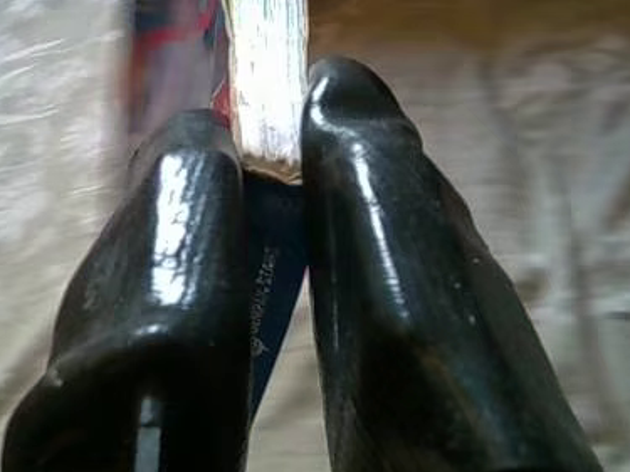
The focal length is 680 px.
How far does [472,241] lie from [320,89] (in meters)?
0.027

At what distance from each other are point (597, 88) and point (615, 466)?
0.315m

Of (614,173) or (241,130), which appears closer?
(241,130)

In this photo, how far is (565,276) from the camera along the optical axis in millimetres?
474

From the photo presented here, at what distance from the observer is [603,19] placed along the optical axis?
624 mm

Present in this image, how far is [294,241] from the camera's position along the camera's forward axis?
0.278ft

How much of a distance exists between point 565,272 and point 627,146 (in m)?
0.131

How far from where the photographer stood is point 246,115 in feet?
0.282

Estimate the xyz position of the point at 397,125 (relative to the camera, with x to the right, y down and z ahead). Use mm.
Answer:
(9, -13, 78)

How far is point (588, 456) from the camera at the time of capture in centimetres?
7.5

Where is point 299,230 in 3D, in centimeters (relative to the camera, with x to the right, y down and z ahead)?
(-0.2, -0.1, 8.4)

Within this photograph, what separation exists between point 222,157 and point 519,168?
19.55 inches

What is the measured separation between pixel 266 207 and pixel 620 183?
0.490 metres

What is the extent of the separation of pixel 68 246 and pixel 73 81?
22.6cm

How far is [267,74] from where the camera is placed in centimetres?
9.0

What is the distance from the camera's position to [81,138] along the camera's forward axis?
0.626 metres

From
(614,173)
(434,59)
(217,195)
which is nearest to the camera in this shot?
(217,195)

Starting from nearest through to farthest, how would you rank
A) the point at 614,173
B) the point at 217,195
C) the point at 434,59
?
1. the point at 217,195
2. the point at 614,173
3. the point at 434,59

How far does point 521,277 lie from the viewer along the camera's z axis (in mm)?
476

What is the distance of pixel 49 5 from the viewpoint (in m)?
0.776

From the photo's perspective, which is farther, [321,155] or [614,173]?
[614,173]

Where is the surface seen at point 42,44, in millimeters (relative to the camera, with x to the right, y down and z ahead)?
(-315, -220, 730)
